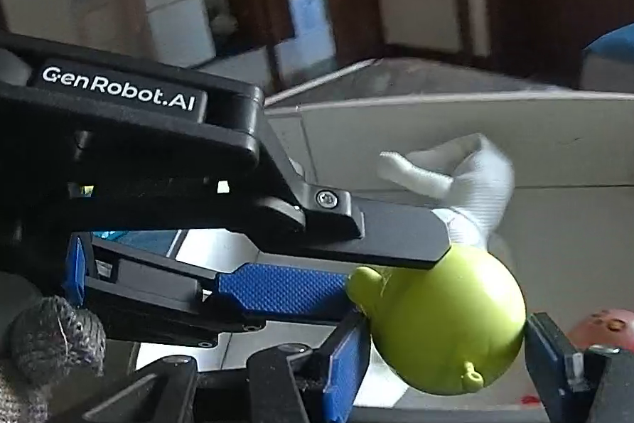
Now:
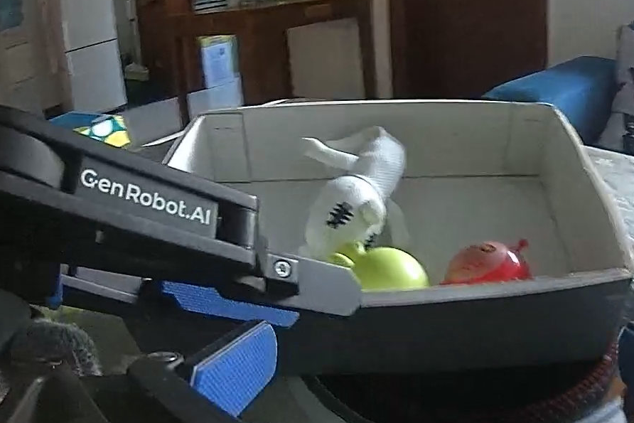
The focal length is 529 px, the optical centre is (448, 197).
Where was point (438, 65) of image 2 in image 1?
[535, 9]
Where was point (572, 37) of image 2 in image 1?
out of view
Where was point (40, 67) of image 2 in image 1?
[122, 27]
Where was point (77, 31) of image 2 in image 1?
out of view
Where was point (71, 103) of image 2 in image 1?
[157, 60]
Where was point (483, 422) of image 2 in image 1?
out of view
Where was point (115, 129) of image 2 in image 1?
hidden
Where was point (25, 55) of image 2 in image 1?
[107, 17]
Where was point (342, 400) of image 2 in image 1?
out of view
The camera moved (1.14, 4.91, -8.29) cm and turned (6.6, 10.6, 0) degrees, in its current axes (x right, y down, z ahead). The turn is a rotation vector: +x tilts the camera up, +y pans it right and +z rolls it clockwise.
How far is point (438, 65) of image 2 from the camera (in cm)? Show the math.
Match in image 1: (535, 9)
Lens distortion: too large to triangulate
Estimated depth ≈ 270.2 cm
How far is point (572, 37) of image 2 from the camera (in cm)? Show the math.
Match in image 1: out of view, so can't triangulate
Estimated depth ≈ 205.0 cm
